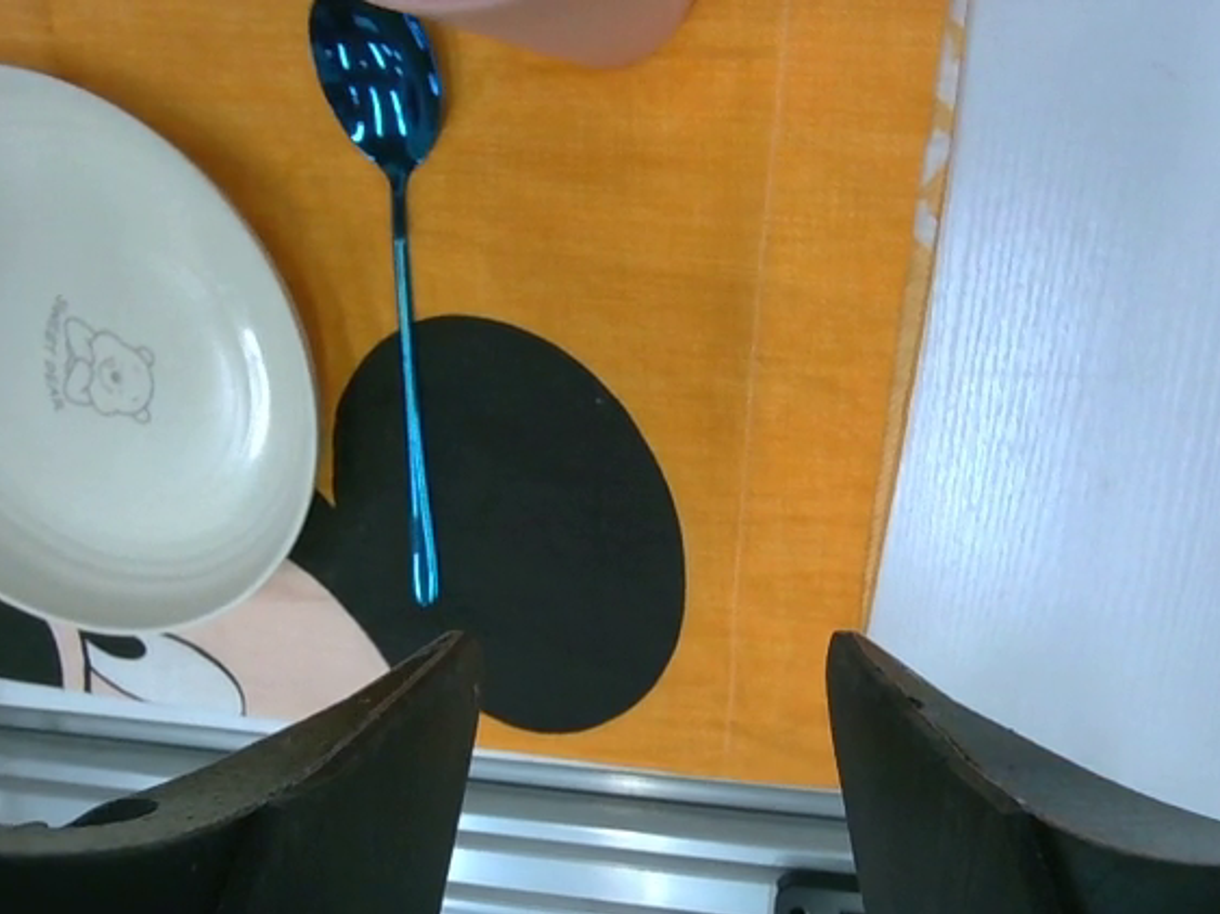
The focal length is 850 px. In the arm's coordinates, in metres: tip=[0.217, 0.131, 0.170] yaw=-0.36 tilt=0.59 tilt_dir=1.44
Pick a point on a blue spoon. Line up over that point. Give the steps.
Blue spoon: pixel (375, 63)
Going straight down, the gripper lands at: (721, 454)
Offset right in the picture ≈ -0.105 m
Offset up in the picture ≈ 0.118 m
Picture right, in the arm's axes = (cos(yaw), sin(yaw)) = (cos(-0.36), sin(-0.36)) = (0.936, -0.352)
Picture up, in the arm's axes = (-sin(yaw), cos(yaw)) = (0.352, 0.936)
Move = offset right × picture right + offset up × picture up = -0.105 × (0.936, -0.352) + 0.118 × (0.352, 0.936) = (-0.057, 0.147) m
Target = tip + move = (0.217, 0.131) + (-0.057, 0.147) = (0.160, 0.278) m
Distance to move = √((-0.057)² + 0.147²) = 0.158 m
Lined up before moving (within 0.02 m)? 0.158 ≥ 0.02, so no
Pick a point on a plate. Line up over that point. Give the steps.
Plate: pixel (148, 388)
Going straight down, the gripper lands at: (721, 454)
Offset right in the picture ≈ -0.215 m
Offset up in the picture ≈ 0.016 m
Picture right, in the arm's axes = (cos(yaw), sin(yaw)) = (cos(-0.36), sin(-0.36)) = (0.936, -0.352)
Picture up, in the arm's axes = (-sin(yaw), cos(yaw)) = (0.352, 0.936)
Move = offset right × picture right + offset up × picture up = -0.215 × (0.936, -0.352) + 0.016 × (0.352, 0.936) = (-0.196, 0.091) m
Target = tip + move = (0.217, 0.131) + (-0.196, 0.091) = (0.021, 0.222) m
Distance to move = √((-0.196)² + 0.091²) = 0.216 m
Lined up before moving (within 0.02 m)? 0.216 ≥ 0.02, so no
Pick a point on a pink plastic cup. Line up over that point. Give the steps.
Pink plastic cup: pixel (601, 33)
Going straight down, the gripper lands at: (721, 454)
Offset right in the picture ≈ -0.028 m
Offset up in the picture ≈ 0.117 m
Picture right, in the arm's axes = (cos(yaw), sin(yaw)) = (cos(-0.36), sin(-0.36)) = (0.936, -0.352)
Picture up, in the arm's axes = (-sin(yaw), cos(yaw)) = (0.352, 0.936)
Move = offset right × picture right + offset up × picture up = -0.028 × (0.936, -0.352) + 0.117 × (0.352, 0.936) = (0.015, 0.119) m
Target = tip + move = (0.217, 0.131) + (0.015, 0.119) = (0.232, 0.250) m
Distance to move = √(0.015² + 0.119²) = 0.120 m
Lined up before moving (within 0.02 m)? 0.120 ≥ 0.02, so no
